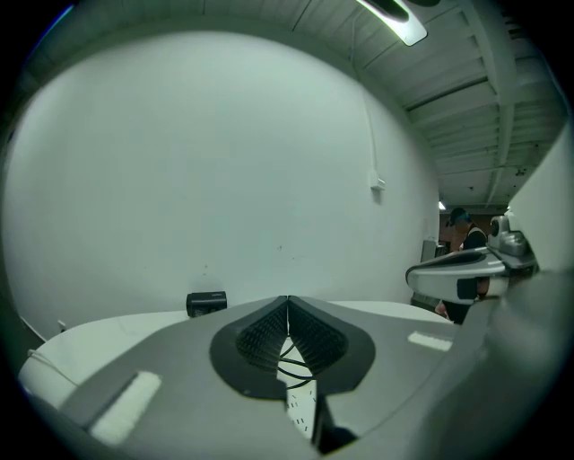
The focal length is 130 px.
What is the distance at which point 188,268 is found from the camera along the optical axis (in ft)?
1.15

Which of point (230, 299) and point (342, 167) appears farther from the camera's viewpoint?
point (342, 167)

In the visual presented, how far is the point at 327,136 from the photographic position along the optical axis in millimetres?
521

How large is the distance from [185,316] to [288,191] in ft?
1.69

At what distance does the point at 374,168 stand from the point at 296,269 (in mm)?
684

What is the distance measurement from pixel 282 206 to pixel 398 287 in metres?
1.09

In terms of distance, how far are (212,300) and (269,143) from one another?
1.758 feet

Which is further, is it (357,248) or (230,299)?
(357,248)

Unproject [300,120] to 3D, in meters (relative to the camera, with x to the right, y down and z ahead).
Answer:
(0.057, -0.450, 0.470)

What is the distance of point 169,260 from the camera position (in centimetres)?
32.8

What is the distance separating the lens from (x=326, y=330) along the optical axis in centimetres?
6.2

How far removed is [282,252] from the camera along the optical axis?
18.21 inches

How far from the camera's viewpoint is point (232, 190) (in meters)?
0.39

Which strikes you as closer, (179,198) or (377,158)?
(179,198)

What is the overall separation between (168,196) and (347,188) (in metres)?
0.68

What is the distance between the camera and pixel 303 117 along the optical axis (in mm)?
474

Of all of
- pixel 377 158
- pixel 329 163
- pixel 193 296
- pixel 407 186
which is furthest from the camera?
pixel 407 186

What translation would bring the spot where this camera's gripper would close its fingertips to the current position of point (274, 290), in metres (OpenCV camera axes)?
(-0.052, 0.166, 0.345)

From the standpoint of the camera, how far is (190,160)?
0.34 meters

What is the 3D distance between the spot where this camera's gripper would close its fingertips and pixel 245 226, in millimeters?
340

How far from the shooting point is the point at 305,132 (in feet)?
1.57

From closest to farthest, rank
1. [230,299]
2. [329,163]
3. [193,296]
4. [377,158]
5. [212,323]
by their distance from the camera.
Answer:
1. [212,323]
2. [193,296]
3. [230,299]
4. [329,163]
5. [377,158]

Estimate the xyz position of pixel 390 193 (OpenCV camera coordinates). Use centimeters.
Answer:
(64.8, -22.3, 71.1)

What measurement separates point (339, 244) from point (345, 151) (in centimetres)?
44.0

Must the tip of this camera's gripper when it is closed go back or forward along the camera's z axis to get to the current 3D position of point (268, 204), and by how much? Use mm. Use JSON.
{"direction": "forward", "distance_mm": 328}

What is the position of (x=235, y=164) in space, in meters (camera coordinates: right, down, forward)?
(-0.165, -0.206, 0.392)

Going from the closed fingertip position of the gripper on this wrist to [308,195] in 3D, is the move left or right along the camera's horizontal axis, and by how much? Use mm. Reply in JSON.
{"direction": "right", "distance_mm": 70}
